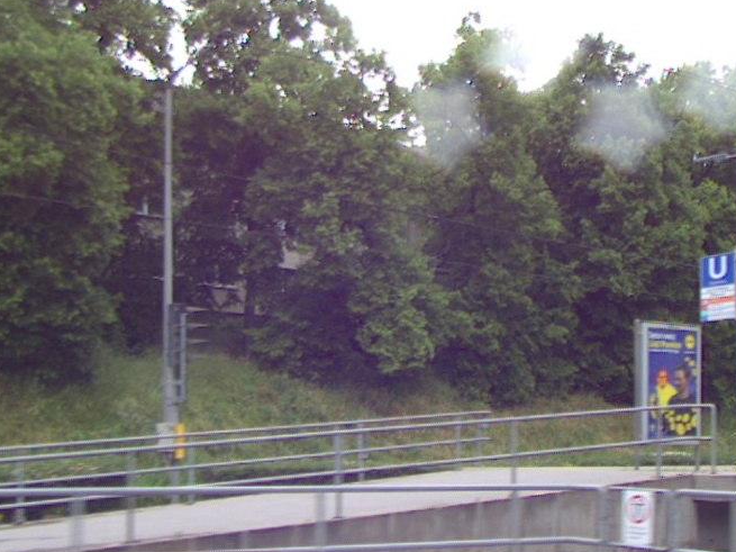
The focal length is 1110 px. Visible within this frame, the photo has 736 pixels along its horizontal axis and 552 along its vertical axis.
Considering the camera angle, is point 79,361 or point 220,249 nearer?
point 79,361

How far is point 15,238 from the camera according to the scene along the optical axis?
29944 millimetres

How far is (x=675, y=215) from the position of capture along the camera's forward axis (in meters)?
46.9

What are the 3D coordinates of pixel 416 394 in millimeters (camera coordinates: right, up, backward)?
(1722, -4007, -39032)

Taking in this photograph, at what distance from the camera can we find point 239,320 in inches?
1783

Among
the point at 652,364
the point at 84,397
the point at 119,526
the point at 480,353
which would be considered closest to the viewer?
the point at 119,526

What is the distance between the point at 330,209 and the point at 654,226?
626 inches

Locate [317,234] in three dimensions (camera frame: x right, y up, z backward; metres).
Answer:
(-1.62, 1.24, -35.75)

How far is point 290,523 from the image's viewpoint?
457 inches

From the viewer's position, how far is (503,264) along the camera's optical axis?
42420 mm

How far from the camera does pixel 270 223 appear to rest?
156 ft

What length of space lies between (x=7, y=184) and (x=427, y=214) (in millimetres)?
18933

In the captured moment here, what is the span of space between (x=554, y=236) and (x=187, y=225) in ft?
48.5

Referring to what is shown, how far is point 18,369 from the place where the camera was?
30889 millimetres

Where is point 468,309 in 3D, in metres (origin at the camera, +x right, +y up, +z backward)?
(3.69, -1.24, -41.19)

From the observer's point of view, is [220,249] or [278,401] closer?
[278,401]

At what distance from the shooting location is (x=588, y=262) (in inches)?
1800

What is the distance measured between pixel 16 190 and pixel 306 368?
12.1 meters

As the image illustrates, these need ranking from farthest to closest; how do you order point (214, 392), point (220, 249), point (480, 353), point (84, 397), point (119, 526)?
1. point (220, 249)
2. point (480, 353)
3. point (214, 392)
4. point (84, 397)
5. point (119, 526)

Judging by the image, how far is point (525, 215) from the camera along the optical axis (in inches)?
1689

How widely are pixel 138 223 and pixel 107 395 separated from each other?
20.9 m

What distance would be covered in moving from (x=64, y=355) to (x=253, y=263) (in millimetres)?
9592

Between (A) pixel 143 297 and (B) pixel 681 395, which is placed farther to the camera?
(A) pixel 143 297
